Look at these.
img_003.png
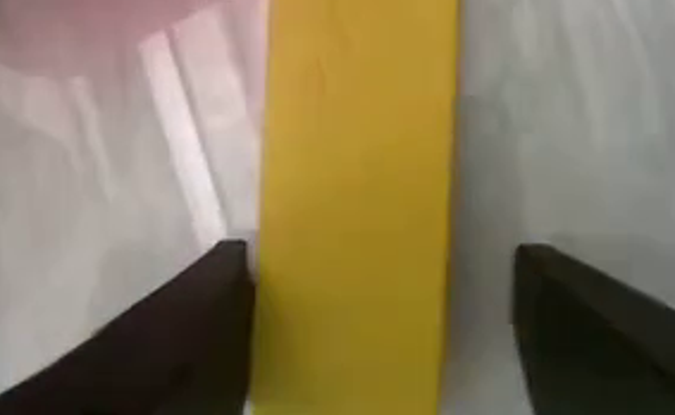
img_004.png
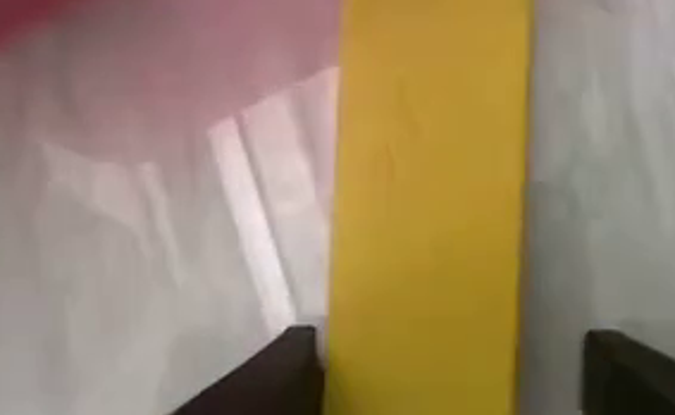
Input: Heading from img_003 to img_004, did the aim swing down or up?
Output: up
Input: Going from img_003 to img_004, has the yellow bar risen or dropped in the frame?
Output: dropped
